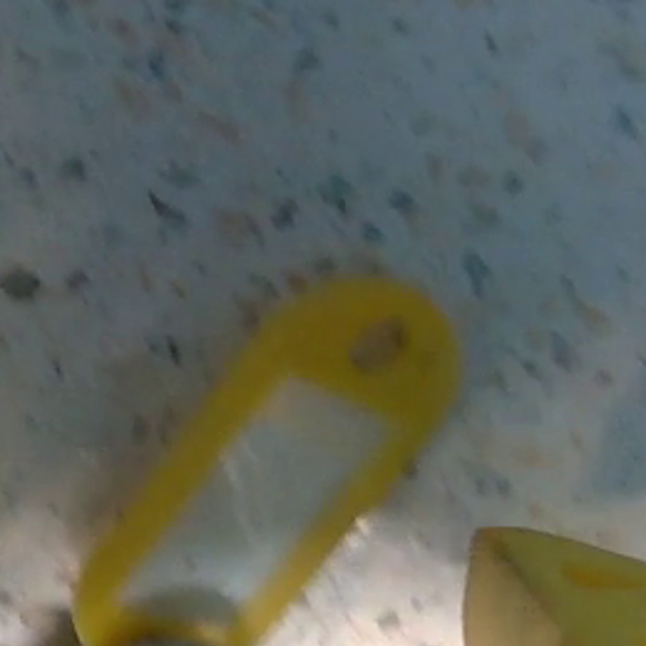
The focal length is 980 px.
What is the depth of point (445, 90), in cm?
8.5
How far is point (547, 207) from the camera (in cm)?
8.8
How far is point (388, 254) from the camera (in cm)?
8.9
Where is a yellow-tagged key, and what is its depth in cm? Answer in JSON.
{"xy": [339, 388], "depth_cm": 8.9}
